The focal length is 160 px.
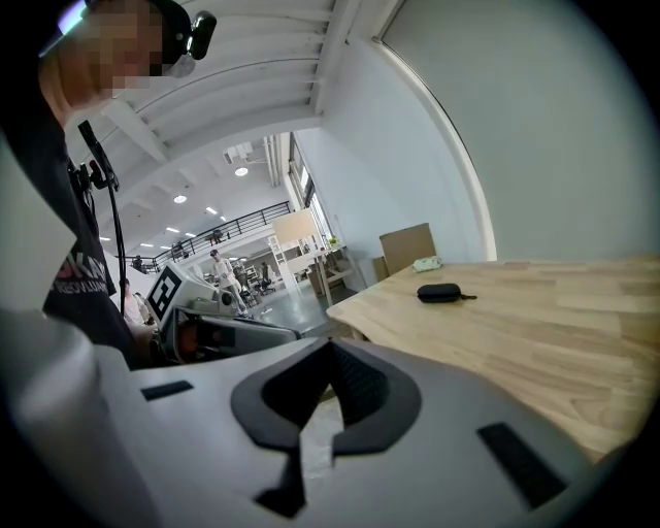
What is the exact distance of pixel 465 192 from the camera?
0.622 meters

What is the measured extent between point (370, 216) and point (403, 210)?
0.476 meters

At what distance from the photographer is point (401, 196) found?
1083mm

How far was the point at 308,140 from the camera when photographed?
2141 mm

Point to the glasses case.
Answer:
(438, 293)

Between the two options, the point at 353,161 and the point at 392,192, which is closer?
the point at 392,192

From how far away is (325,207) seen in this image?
2.665 meters

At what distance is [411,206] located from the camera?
40.67 inches

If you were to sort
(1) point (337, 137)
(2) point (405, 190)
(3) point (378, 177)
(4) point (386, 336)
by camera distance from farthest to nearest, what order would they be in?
(1) point (337, 137)
(3) point (378, 177)
(2) point (405, 190)
(4) point (386, 336)

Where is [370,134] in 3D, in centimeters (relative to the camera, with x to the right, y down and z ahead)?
(32.1, -104.4, 104.4)

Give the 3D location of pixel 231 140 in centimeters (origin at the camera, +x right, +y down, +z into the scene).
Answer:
(-112.4, -135.7, 129.4)

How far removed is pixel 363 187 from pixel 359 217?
383 millimetres

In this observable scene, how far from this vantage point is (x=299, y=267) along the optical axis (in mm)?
3506

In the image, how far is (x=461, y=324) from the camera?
0.345 metres

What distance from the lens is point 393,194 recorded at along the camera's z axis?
1.148 metres

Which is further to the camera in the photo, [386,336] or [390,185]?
[390,185]

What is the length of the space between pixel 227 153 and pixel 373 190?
4482 millimetres

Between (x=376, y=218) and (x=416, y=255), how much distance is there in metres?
0.555
